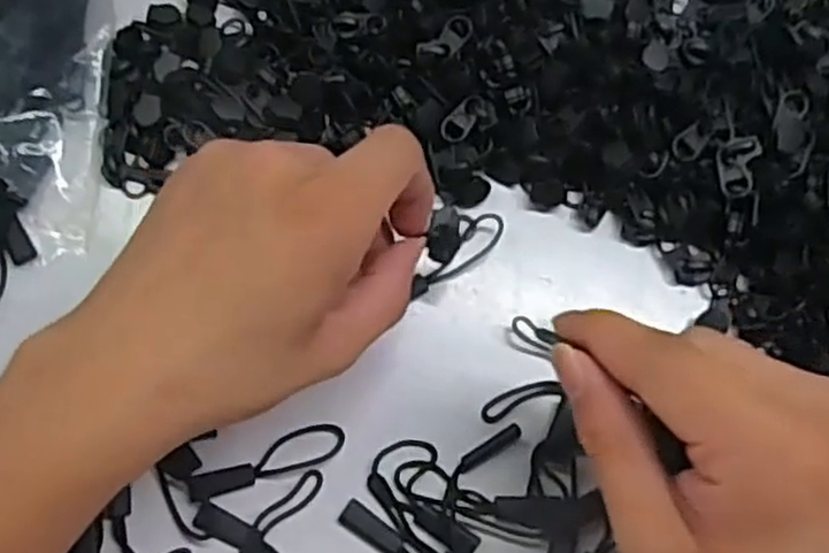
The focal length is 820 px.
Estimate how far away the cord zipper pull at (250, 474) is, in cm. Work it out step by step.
Endpoints: (186, 488), (344, 434)
Actual size ~ 6.0 cm
Size in pixels = sqrt((344 - 186)**2 + (488 - 434)**2) = 167 px
Depth = focal length * actual size / size in pixels = 820 * 6.0 / 167 = 29.5 cm
